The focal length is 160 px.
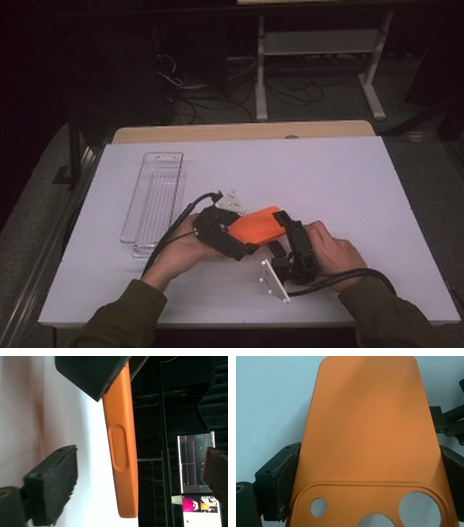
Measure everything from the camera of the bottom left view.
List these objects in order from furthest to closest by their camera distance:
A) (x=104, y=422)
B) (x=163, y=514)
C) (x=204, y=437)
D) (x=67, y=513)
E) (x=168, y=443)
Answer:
1. (x=163, y=514)
2. (x=168, y=443)
3. (x=204, y=437)
4. (x=104, y=422)
5. (x=67, y=513)

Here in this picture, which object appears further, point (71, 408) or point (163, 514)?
point (163, 514)

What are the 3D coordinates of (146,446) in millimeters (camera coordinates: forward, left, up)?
(1517, -323, -46)

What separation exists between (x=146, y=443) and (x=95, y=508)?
1.32m

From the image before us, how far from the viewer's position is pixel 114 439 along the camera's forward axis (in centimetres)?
7.3

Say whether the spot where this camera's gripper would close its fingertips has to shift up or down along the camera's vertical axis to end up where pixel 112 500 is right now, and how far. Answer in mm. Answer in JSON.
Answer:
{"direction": "down", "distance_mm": 96}

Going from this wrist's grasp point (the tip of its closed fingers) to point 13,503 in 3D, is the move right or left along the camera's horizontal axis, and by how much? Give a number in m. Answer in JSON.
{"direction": "left", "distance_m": 0.050}

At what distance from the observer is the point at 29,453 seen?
121 millimetres

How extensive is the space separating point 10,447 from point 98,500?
14.4 cm

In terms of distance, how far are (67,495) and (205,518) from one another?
1582mm

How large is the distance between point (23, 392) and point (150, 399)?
1689mm

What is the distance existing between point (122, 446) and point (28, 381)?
10.0 cm

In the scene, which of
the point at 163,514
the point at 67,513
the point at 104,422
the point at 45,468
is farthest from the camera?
the point at 163,514

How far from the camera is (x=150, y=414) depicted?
1603 mm

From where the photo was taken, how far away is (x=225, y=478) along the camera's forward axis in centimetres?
7.1

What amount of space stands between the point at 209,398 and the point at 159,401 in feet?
2.40

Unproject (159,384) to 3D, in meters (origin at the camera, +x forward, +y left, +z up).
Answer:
(1.118, -0.334, 0.423)

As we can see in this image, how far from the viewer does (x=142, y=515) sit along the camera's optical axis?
163.1 centimetres

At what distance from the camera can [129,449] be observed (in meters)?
0.07

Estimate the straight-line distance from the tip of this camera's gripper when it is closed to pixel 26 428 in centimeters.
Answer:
8.4

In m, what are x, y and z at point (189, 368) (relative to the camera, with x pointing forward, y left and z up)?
(1.098, -0.560, 0.539)

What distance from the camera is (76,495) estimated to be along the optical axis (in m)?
0.17

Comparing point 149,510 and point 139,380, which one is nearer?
point 139,380

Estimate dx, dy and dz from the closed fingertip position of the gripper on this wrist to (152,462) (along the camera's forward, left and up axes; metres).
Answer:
(1.476, -0.389, -0.212)

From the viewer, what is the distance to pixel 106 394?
0.07 m

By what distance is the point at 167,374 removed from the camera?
1172 millimetres

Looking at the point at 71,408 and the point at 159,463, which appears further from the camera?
the point at 159,463
